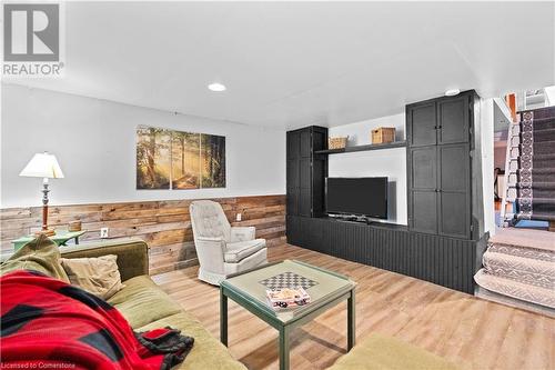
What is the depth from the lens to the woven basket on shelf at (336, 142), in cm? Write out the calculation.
Edges: (328, 143), (347, 142)
True size across the view ≈ 33.9 cm
Apparent size = √((347 − 328)² + (143 − 142)²) = 19 px
Focal length ≈ 250 px
Distance from the camera = focal length × true size / apparent size = 250 × 33.9 / 19 = 446.1 cm
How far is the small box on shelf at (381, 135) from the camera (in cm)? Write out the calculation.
Edges: (371, 135), (395, 135)
True size across the view ≈ 35.4 cm
Apparent size = 395 − 371 = 24 px
Distance from the camera = focal length × true size / apparent size = 250 × 35.4 / 24 = 368.8 cm
